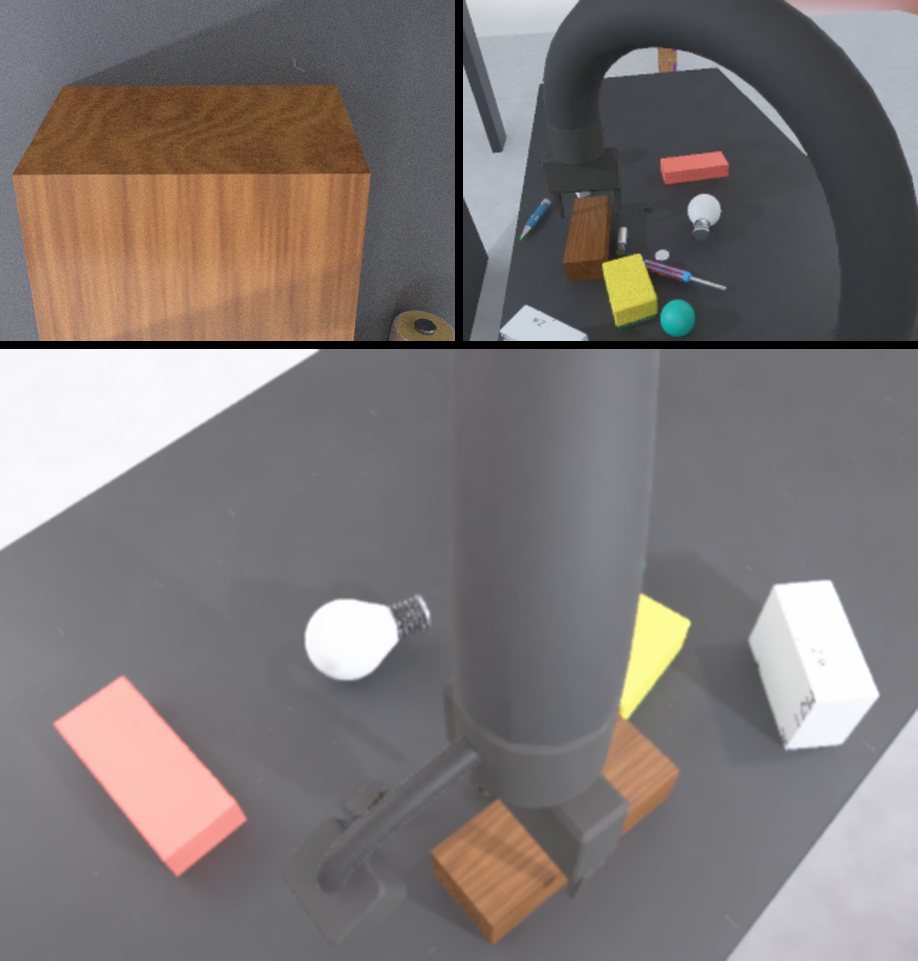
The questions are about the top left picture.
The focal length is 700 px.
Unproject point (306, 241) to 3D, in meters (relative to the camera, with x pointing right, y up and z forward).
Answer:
(0.013, -0.012, 0.115)

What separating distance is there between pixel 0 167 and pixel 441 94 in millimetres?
94

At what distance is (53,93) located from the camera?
0.474ft

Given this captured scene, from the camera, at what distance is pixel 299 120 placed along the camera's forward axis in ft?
0.419

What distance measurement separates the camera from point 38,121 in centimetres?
14.7

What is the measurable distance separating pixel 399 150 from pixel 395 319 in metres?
0.042

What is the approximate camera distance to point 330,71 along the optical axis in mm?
142

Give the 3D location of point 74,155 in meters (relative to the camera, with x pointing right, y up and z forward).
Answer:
(-0.025, 0.003, 0.116)

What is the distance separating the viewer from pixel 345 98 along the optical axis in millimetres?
145

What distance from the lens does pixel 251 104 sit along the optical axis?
0.135 meters

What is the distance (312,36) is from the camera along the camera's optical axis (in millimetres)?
139

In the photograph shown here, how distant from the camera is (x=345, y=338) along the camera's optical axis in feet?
0.409

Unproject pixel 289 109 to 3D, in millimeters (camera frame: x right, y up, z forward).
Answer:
(11, 12, 133)

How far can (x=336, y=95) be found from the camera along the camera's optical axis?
138 millimetres
